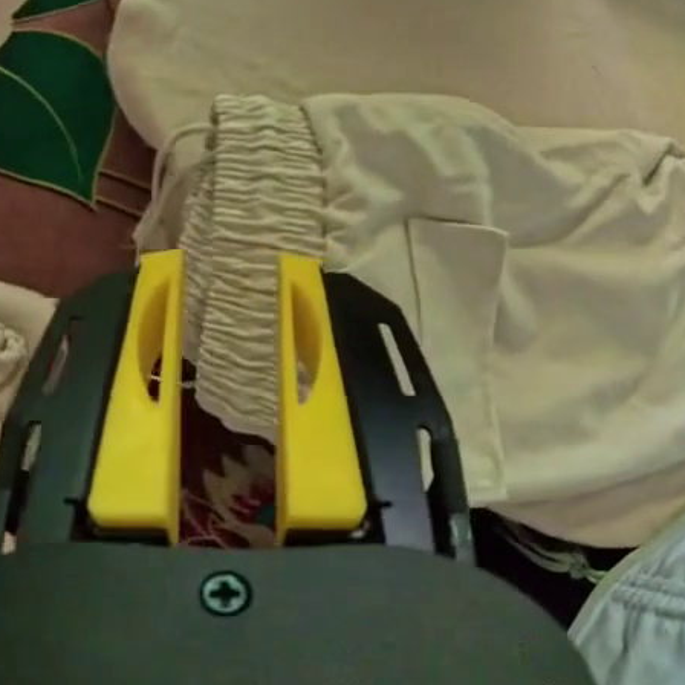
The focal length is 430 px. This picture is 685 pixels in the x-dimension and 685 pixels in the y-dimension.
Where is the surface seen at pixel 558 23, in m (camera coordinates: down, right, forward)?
(-0.264, 0.214, 0.302)

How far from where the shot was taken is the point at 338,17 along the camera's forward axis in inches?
9.50

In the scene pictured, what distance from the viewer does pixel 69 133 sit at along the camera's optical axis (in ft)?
0.841

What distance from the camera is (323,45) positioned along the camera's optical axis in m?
0.238

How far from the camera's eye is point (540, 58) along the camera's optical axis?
290 mm

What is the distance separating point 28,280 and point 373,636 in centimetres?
31.1

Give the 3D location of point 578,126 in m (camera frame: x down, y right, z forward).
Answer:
(-0.156, 0.196, 0.294)

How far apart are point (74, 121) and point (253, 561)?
34.2cm

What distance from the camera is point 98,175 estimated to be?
0.263 meters

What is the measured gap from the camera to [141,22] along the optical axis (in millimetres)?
199

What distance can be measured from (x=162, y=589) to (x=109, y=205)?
0.290m

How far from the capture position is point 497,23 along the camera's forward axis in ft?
0.921

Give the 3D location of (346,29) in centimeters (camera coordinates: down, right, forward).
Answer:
(-20.6, 1.3, 24.3)

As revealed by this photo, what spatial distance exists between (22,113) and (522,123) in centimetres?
39.2

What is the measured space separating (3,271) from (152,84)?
17.7 cm

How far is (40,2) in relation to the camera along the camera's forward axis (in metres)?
0.243

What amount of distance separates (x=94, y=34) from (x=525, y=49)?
0.365 metres

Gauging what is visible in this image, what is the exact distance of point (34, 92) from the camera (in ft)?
0.811
